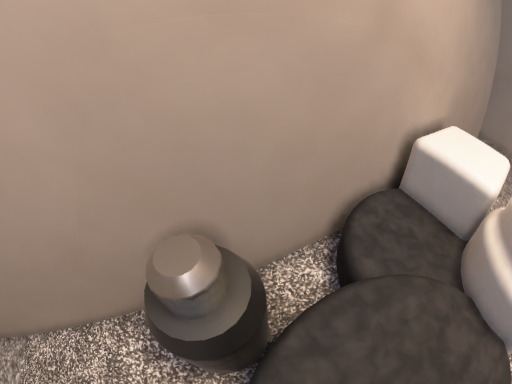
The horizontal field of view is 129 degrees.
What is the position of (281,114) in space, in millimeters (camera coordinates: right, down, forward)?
(40, -120, 340)

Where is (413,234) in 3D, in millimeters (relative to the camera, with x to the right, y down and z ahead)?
(383, 103, 457)

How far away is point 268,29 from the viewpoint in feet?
0.83

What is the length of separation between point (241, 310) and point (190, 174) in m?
0.21

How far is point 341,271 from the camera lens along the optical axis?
0.47 metres

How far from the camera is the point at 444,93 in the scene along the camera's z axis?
525 mm

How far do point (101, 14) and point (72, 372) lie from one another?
2.340ft

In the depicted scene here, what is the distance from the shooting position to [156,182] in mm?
312

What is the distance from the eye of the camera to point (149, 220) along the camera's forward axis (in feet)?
1.12

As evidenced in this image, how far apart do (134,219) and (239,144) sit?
205 millimetres

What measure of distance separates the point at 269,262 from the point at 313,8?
55.2 cm

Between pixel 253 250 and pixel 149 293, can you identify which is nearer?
pixel 149 293

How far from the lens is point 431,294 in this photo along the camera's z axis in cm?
31.5

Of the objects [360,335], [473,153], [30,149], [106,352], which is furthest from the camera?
[473,153]

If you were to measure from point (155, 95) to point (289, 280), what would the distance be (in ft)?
1.58

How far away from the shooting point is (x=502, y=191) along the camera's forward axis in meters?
0.67

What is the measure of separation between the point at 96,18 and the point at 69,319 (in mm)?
638

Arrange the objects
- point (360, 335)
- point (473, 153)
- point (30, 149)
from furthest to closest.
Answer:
point (473, 153)
point (360, 335)
point (30, 149)

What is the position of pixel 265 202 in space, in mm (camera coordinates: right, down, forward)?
(18, 20, 434)

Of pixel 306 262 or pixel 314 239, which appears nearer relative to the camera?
pixel 306 262

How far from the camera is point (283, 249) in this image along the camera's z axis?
559 mm

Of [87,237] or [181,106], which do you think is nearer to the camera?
[181,106]

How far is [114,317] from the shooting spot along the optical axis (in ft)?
1.45
